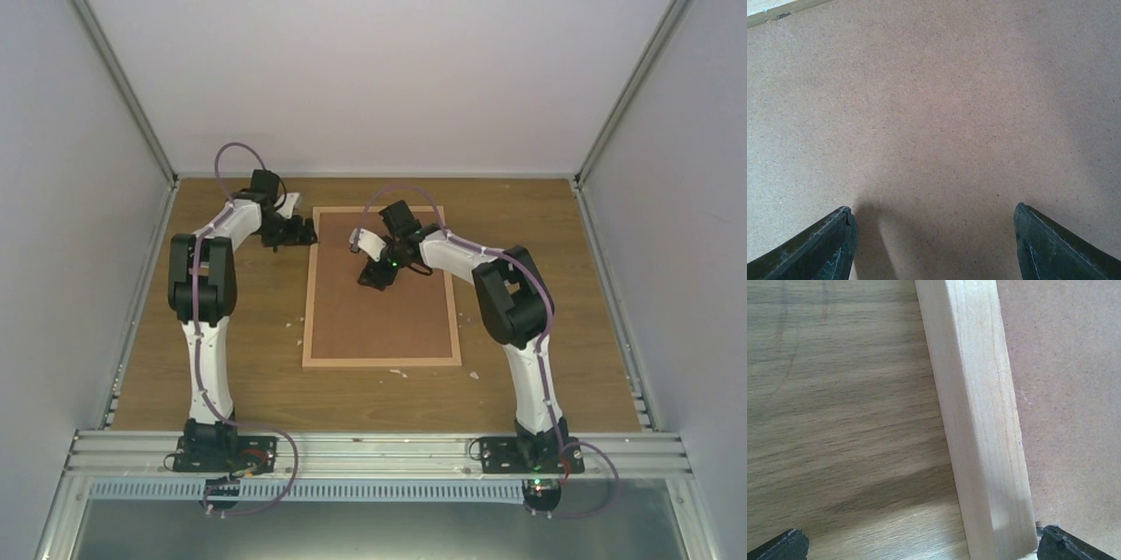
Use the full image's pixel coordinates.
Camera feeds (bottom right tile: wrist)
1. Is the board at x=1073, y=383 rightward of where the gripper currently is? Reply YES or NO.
YES.
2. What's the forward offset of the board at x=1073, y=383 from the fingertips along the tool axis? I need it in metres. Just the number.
0.051
